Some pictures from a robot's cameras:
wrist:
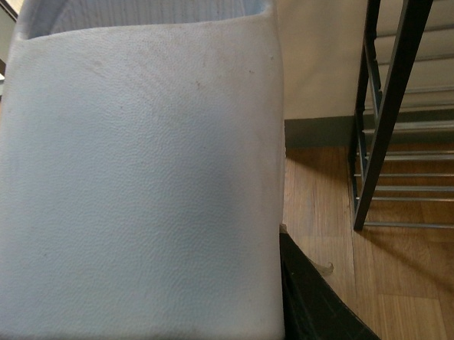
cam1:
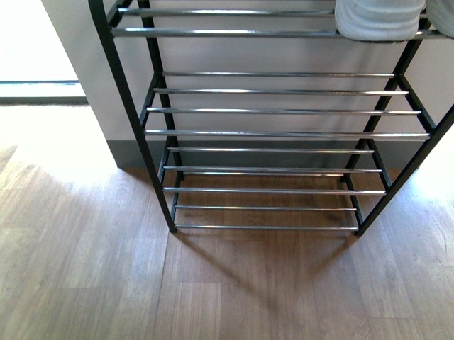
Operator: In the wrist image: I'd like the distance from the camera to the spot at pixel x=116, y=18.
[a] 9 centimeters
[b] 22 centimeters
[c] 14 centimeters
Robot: a
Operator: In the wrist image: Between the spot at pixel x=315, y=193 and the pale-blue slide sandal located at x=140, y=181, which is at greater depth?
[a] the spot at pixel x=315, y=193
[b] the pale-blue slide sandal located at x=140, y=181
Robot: a
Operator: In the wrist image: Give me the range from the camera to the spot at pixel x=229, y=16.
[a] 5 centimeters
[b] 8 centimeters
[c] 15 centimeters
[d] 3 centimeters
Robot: b
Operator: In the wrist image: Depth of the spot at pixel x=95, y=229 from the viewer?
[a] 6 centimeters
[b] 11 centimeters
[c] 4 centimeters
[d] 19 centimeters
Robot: a
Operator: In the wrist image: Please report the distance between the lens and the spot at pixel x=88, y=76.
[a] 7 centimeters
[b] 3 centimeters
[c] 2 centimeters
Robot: a
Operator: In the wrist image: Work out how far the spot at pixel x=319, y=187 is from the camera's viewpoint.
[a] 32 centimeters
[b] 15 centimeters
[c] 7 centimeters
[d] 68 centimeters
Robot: d
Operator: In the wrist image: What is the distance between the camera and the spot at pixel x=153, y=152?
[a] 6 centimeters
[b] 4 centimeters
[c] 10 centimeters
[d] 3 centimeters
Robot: a
